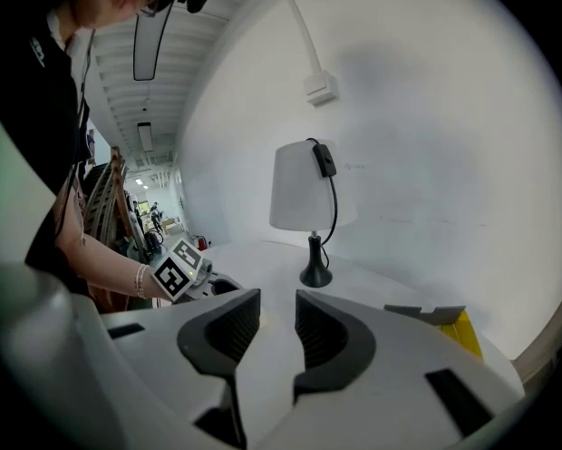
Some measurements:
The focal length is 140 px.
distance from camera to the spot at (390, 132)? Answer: 0.260 m
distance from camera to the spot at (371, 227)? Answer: 0.375 m
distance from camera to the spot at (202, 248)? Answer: 1.975 m
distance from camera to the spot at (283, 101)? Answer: 0.435 m
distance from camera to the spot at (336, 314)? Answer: 0.069 m
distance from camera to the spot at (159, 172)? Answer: 3.298 m
